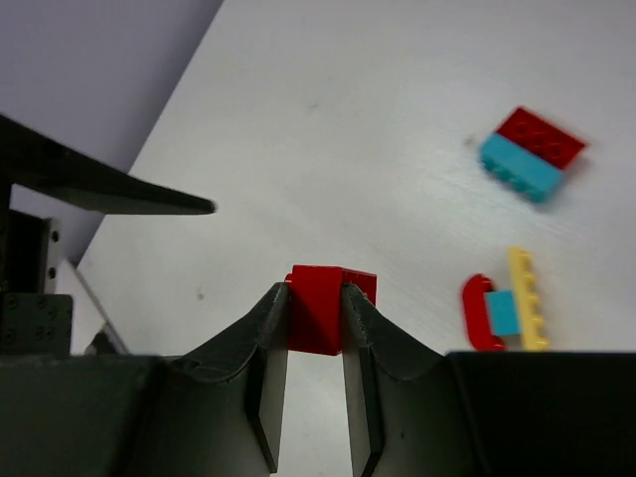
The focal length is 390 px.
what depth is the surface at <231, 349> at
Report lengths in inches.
Close to 3 inches.
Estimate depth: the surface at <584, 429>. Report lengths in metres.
Approximately 0.03 metres.
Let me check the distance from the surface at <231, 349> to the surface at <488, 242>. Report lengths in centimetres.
Straight line: 30 centimetres.
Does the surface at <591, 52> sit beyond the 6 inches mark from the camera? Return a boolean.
True
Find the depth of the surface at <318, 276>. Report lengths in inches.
Maybe 5 inches.
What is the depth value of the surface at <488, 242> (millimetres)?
Roughly 330 millimetres from the viewpoint.
